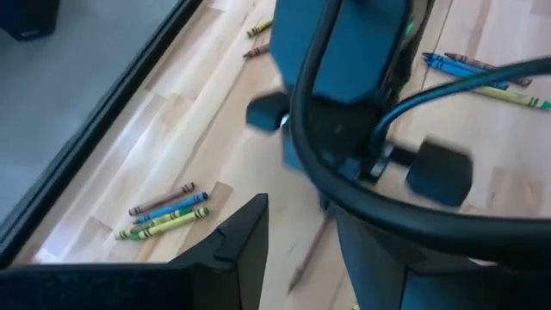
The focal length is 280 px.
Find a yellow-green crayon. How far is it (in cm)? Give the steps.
Location: (200, 213)
Opposite edges: (133, 239), (207, 210)
Apparent size = sqrt((207 - 133)^2 + (239 - 210)^2) = 79 px
Physical size ≈ 9.1 cm
Distance = focal length * physical size / apparent size = 280 * 9.1 / 79 = 32.3 cm
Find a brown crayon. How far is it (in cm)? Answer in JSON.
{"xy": [461, 58], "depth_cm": 32.4}
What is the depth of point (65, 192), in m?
0.36
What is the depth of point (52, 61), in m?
1.78
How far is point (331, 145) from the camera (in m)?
0.17
